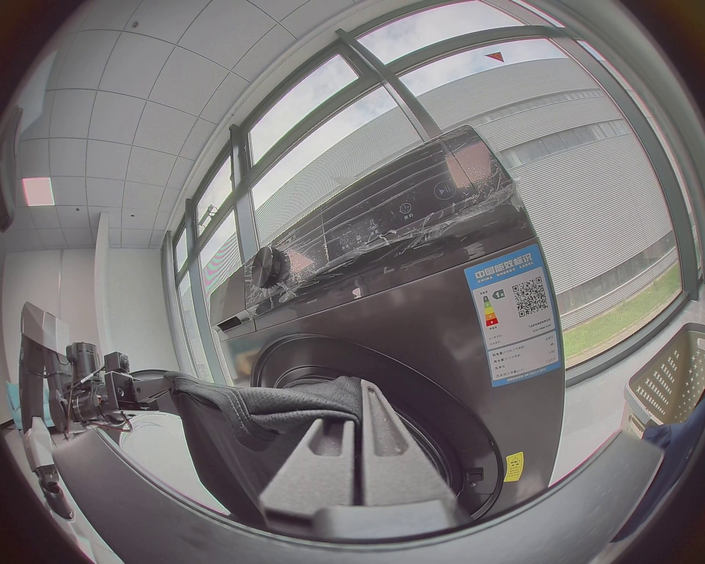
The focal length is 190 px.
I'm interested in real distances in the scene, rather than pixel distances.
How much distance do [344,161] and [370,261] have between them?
1.174m

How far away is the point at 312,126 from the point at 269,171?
0.525m

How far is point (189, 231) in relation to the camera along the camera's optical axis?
220.0 centimetres

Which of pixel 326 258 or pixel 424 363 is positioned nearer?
pixel 424 363

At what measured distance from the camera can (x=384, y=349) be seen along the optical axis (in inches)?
7.24

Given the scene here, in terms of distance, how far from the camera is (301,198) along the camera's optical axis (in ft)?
4.136

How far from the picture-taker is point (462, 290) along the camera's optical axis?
0.472 feet

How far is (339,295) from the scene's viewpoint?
0.203m

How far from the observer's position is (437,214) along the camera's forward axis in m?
0.141

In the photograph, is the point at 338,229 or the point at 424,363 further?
the point at 338,229

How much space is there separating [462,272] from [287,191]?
4.859 ft

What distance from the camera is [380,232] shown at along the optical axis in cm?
16.9

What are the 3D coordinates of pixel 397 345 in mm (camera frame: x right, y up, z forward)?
(43, -61, 176)

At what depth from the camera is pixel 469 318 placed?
142mm

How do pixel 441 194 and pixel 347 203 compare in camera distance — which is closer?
pixel 441 194

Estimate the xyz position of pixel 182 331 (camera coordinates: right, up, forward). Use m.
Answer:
(-2.923, -0.846, 2.544)

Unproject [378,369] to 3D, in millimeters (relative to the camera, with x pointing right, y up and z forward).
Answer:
(28, -95, 195)

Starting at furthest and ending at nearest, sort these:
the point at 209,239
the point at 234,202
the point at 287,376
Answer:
the point at 209,239, the point at 234,202, the point at 287,376

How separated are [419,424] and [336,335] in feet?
0.460

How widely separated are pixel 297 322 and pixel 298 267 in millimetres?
72

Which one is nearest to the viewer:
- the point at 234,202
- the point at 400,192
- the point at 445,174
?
the point at 445,174

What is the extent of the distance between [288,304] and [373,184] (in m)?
0.177

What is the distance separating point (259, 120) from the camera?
4.840 feet
